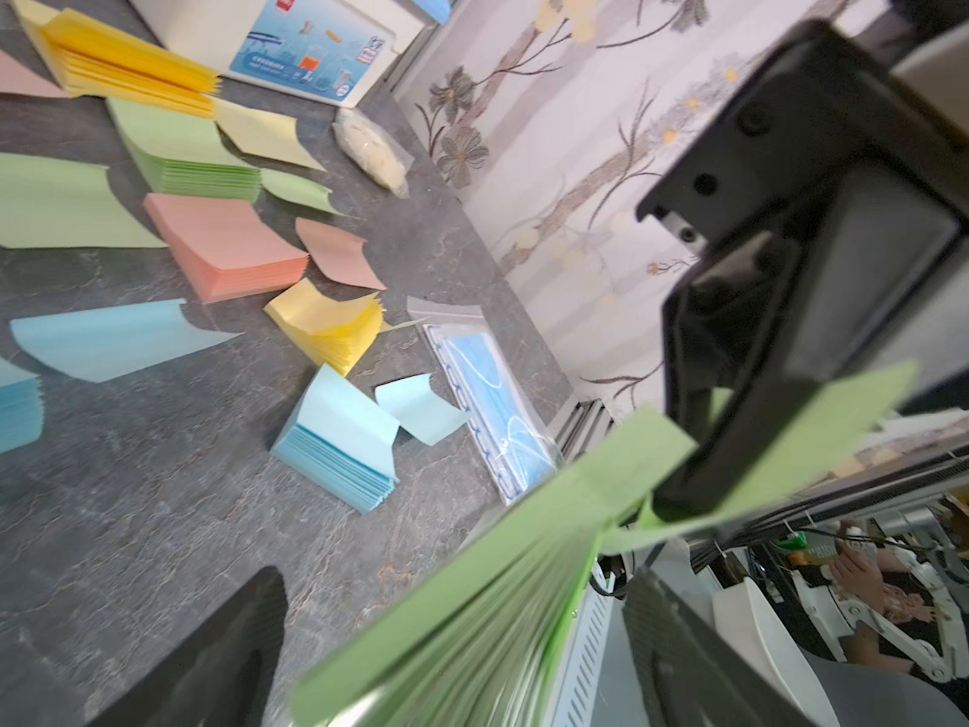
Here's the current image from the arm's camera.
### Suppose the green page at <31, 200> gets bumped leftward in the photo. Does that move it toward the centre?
No

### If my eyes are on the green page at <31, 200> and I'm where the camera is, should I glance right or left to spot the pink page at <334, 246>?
Right

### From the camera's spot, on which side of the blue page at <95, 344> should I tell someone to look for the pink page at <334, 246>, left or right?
Right

